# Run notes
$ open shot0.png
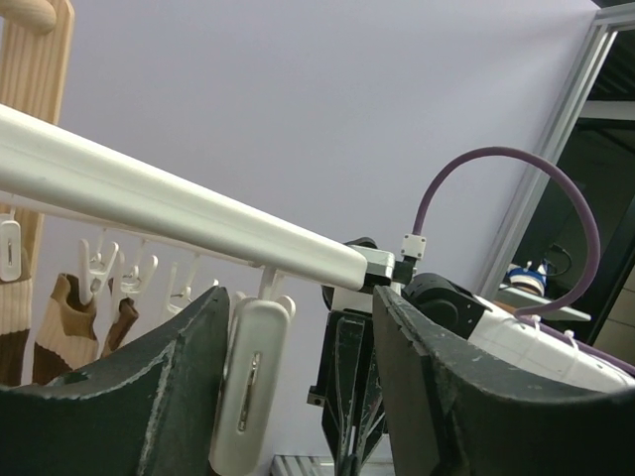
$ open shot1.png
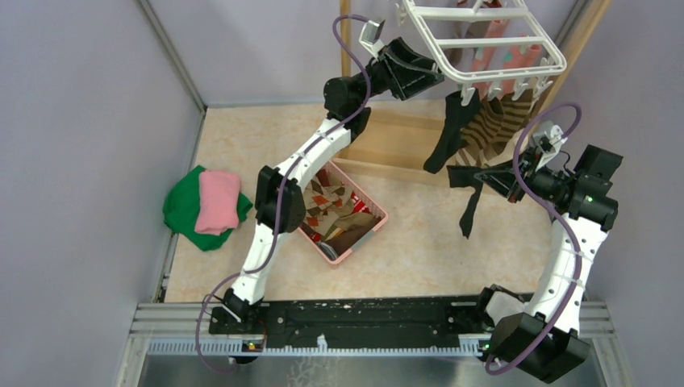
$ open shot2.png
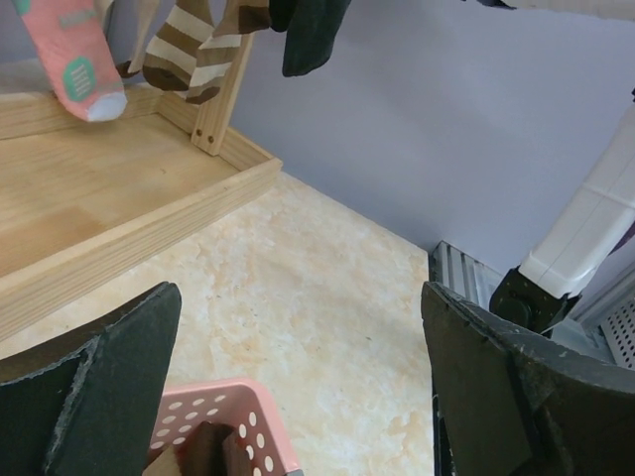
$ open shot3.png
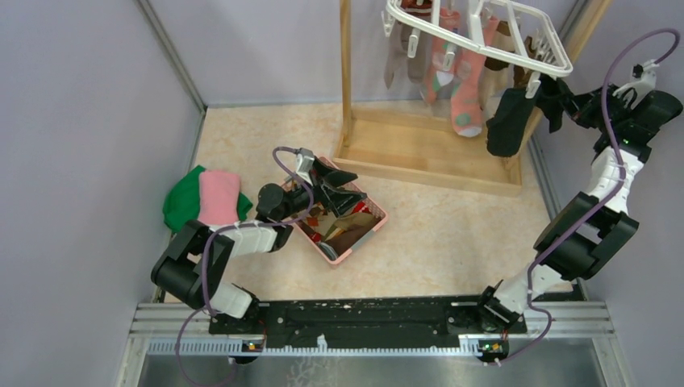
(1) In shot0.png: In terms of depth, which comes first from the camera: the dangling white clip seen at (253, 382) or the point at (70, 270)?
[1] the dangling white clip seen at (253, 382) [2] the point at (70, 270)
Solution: 1
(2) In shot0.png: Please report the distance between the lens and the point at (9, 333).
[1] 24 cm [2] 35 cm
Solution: 2
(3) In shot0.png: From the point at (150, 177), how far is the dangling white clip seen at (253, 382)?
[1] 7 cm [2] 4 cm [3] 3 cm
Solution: 1
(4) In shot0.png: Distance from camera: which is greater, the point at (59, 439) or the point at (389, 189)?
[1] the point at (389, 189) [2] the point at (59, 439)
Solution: 1
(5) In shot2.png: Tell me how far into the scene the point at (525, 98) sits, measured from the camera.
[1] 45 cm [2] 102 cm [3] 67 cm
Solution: 3
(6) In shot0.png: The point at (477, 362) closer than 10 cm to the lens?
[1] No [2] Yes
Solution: 2
